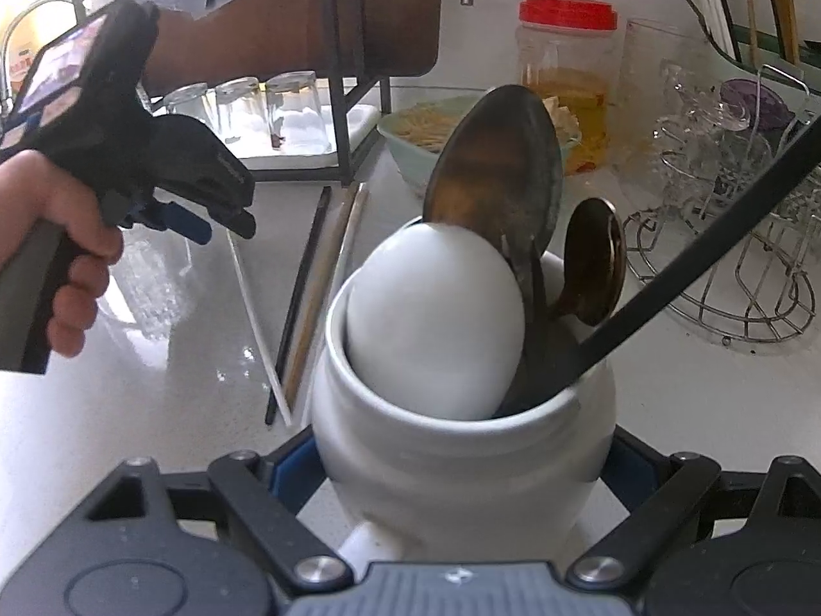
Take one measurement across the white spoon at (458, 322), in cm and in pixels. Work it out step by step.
Actual span ≈ 3.7 cm
Edges: (345, 310), (524, 329)
Span in pixels = √((524 − 345)² + (329 − 310)²) = 180 px
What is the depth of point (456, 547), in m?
0.09
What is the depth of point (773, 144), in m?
0.27
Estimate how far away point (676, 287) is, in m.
0.07
